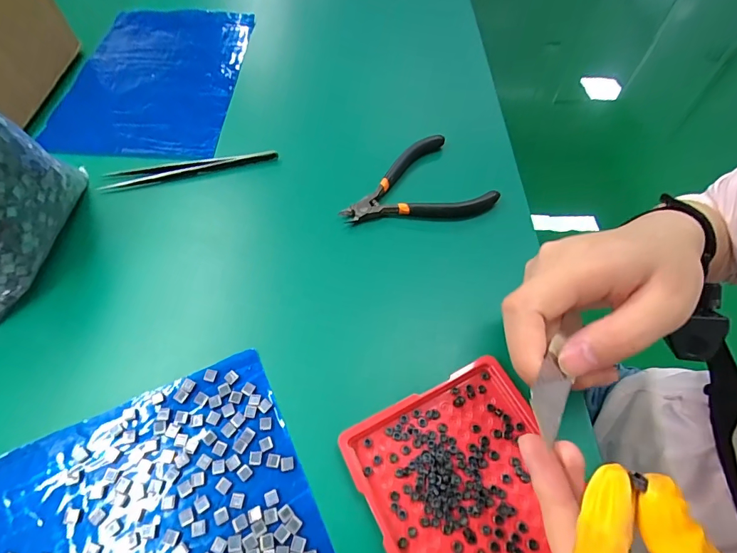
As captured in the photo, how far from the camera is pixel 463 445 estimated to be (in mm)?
212

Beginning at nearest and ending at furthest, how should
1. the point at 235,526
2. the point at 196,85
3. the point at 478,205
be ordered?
1. the point at 235,526
2. the point at 478,205
3. the point at 196,85

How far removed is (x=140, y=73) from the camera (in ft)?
1.27

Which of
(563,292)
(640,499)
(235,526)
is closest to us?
(640,499)

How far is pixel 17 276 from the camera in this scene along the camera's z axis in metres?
0.24

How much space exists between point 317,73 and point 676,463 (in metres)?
0.59

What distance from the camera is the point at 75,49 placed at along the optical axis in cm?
37.6

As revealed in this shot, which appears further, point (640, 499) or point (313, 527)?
point (313, 527)

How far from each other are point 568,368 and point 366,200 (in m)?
0.18

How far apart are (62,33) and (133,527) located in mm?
418

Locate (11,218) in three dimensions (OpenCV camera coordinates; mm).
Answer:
(-200, -33, 222)

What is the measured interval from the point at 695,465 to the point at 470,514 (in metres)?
0.23

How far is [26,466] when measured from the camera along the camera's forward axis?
0.656 ft

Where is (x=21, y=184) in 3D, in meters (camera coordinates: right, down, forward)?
(-0.197, -0.052, 0.226)

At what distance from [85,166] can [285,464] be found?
0.28 metres

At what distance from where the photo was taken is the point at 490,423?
8.58 inches

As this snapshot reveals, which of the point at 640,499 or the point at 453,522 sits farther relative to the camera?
the point at 453,522

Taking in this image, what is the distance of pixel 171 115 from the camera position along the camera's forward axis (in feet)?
1.15

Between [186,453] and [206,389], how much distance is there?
1.31 inches

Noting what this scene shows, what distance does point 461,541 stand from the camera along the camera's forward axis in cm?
18.9

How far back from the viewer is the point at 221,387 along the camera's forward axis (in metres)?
0.22

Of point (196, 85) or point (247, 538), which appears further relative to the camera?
point (196, 85)

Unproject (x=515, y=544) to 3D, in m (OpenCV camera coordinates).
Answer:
(0.070, 0.128, 0.189)
